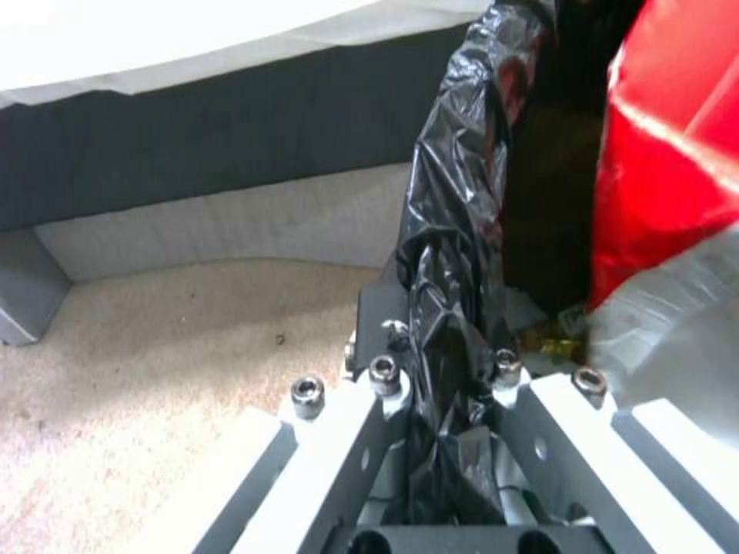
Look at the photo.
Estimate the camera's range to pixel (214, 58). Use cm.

I'd estimate 37 cm.

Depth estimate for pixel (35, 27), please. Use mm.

Pixel (35, 27) sits about 357 mm away.

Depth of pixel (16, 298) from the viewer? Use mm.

634 mm or so.

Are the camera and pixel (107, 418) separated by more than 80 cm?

No.

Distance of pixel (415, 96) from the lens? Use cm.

Maybe 44 cm.

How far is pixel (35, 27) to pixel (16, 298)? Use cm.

Around 44 cm.

